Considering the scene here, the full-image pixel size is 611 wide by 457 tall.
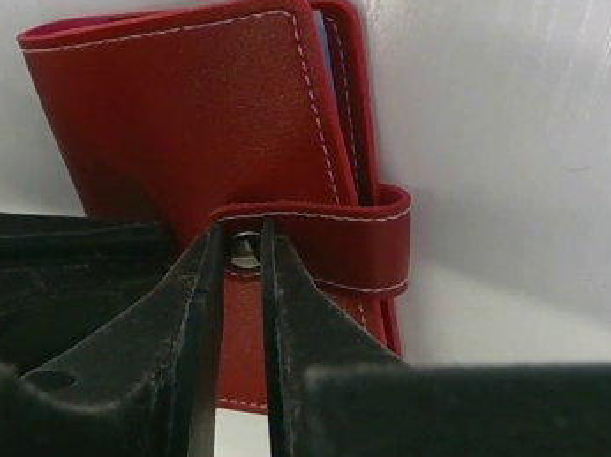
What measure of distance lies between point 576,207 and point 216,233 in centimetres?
7.2

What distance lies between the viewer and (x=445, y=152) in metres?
0.141

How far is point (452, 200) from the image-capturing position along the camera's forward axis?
5.77 inches

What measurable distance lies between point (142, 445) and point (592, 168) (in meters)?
0.103

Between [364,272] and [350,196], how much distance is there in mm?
17

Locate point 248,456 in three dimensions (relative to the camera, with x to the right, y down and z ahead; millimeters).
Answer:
(-18, 69, 220)

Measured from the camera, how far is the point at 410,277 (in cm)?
16.1

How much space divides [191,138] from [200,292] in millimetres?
49

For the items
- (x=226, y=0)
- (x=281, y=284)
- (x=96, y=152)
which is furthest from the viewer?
(x=96, y=152)

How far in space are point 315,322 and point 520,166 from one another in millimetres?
63

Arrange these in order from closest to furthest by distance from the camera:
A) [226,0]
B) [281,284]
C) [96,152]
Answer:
1. [281,284]
2. [226,0]
3. [96,152]

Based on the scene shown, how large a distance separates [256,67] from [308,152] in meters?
0.020

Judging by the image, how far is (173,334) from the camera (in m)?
0.092

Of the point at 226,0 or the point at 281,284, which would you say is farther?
the point at 226,0

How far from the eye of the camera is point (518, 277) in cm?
15.1

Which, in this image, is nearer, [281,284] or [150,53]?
[281,284]

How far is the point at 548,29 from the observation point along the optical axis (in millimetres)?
121

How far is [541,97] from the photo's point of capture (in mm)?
128

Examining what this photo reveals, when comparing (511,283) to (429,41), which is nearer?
(429,41)

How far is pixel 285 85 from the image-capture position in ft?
0.441

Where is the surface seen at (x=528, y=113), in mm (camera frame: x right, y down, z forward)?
(42, -22, 131)

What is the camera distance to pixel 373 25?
0.432 feet

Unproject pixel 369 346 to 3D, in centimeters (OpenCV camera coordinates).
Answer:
(0.8, 1.4, 8.8)
